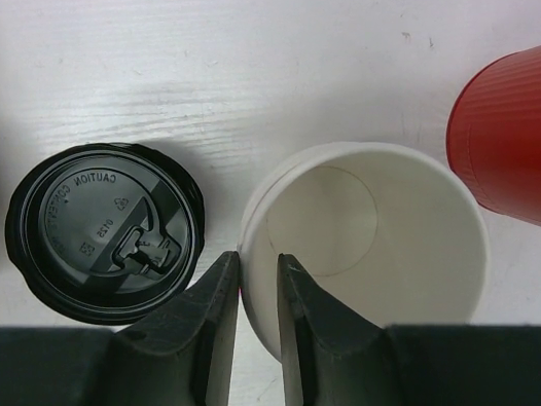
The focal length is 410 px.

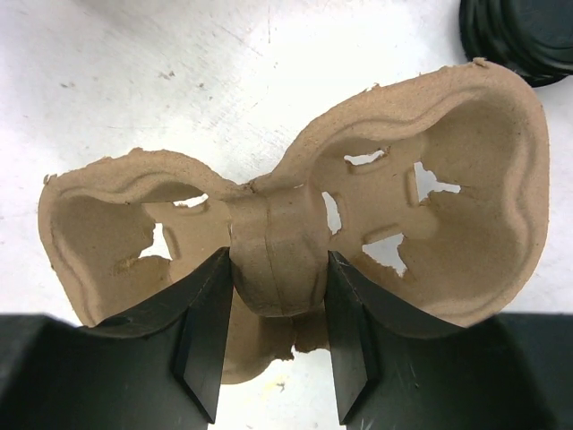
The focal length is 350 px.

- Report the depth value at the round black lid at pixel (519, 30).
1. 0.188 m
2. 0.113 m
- 1
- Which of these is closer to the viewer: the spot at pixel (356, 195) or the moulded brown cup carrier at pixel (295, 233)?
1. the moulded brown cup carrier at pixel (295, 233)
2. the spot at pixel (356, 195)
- 1
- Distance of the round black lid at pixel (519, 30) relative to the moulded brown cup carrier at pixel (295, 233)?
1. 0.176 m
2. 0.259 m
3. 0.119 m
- 1
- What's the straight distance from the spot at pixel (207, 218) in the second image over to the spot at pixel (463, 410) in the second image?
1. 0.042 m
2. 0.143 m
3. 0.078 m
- 2
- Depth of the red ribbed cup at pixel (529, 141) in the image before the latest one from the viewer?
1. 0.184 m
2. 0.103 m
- 1
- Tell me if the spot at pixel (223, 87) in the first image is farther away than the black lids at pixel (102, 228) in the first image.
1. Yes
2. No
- 1
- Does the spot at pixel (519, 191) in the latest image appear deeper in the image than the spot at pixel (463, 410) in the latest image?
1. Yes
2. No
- 1
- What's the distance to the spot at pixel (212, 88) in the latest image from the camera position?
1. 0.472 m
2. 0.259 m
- 2
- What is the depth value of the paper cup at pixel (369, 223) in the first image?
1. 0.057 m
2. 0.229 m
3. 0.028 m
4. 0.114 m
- 2
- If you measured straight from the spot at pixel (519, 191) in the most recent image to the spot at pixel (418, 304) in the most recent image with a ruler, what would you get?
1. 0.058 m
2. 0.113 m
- 1
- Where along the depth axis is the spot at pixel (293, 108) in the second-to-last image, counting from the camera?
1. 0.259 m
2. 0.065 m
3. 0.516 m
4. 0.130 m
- 1
